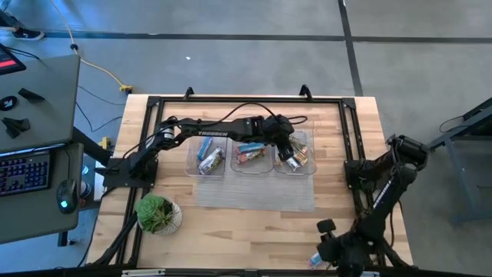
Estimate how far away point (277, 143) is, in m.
0.895
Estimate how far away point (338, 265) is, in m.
0.790
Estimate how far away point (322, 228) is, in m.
0.831
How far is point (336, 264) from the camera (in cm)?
79.2
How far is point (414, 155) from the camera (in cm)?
66.2
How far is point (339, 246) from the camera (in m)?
0.766
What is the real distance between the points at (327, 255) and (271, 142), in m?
0.399
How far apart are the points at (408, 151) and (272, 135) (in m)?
0.384
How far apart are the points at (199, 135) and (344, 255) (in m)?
0.545
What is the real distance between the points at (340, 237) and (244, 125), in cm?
46.4
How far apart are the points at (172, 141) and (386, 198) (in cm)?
61.5
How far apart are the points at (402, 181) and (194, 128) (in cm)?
58.5
